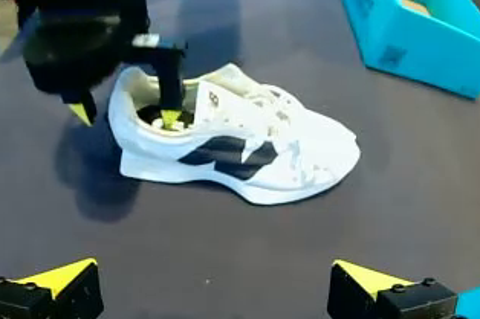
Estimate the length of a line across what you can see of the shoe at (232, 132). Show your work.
Physical size ≈ 12.1 cm
Endpoints: (222, 184), (245, 75)
Size in the image = √((245 − 222)² + (184 − 75)²) = 111 px
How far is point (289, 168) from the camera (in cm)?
33.8
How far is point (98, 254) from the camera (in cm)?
31.5
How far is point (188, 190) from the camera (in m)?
0.367
